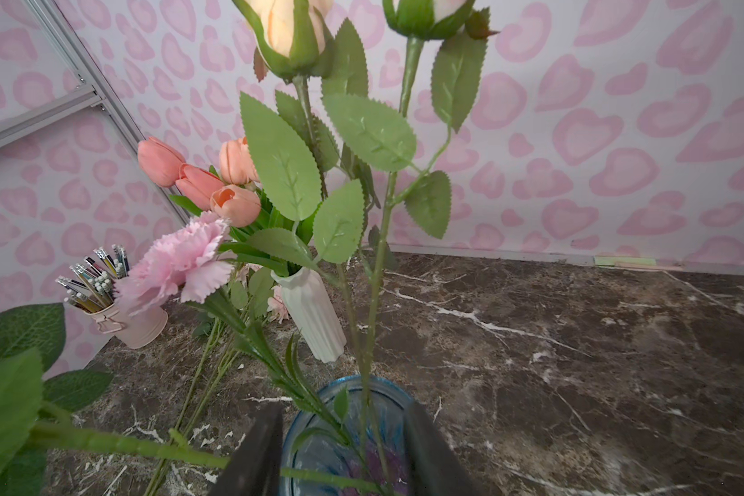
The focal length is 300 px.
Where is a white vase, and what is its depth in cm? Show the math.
Location: (302, 288)
Edge pixels: (294, 321), (331, 304)
Span in pixels = √((331 - 294)² + (321 - 304)²) = 41 px
True span ≈ 5.6 cm
Distance from the camera = focal length · true span / span in pixels = 300 · 5.6 / 41 = 41.0 cm
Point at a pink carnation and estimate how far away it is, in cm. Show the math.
Location: (179, 262)
Edge pixels: (118, 306), (217, 249)
Span in pixels = √((217 - 118)² + (306 - 249)²) = 114 px
True span ≈ 5.7 cm
Distance from the camera = focal length · true span / span in pixels = 300 · 5.7 / 114 = 15.0 cm
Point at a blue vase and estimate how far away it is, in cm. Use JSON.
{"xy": [314, 457], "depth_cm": 20.3}
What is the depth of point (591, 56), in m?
0.36
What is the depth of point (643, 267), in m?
0.46
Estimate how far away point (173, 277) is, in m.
0.15
